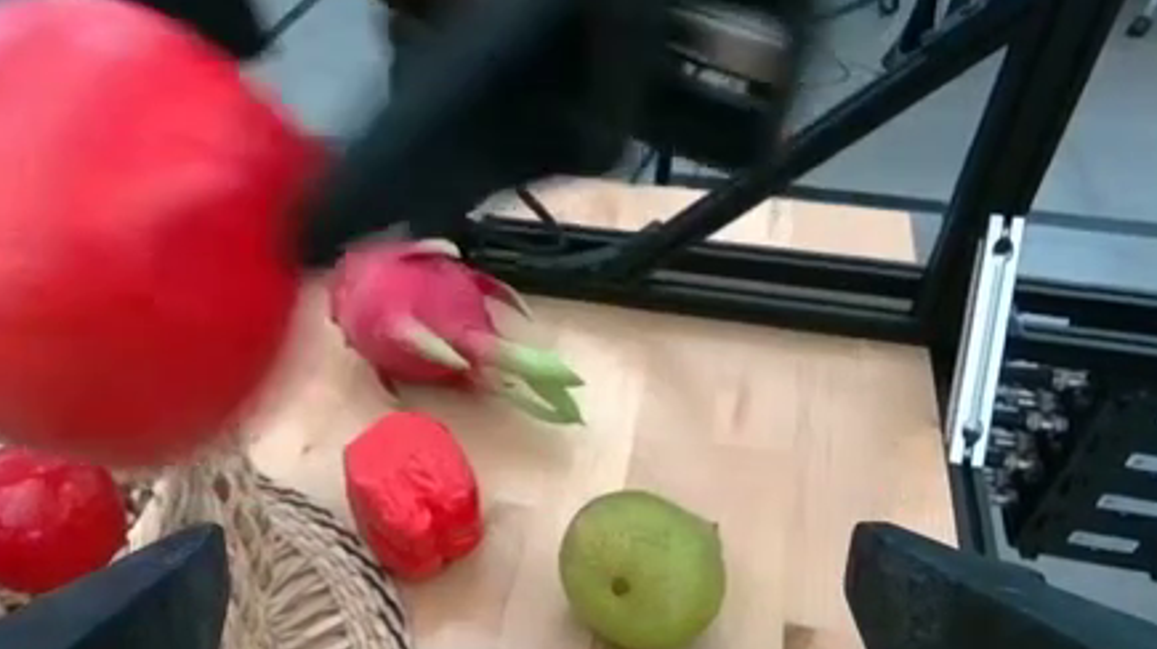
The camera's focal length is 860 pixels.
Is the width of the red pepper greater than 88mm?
no

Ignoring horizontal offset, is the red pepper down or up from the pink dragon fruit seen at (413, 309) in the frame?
down

